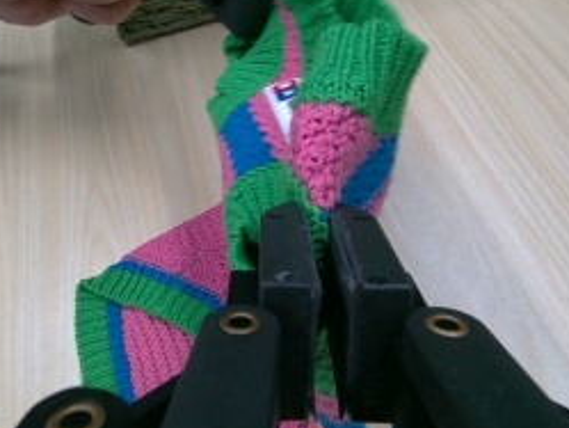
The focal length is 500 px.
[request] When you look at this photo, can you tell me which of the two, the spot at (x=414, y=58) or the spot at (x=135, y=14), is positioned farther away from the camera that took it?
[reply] The spot at (x=135, y=14).
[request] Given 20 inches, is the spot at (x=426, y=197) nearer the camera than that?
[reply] Yes.
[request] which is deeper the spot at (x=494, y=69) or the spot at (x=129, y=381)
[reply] The spot at (x=494, y=69).
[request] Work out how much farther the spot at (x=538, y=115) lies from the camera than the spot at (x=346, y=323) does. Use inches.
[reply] 8.7 inches.
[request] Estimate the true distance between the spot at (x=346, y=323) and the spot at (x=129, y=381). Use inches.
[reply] 6.8 inches.
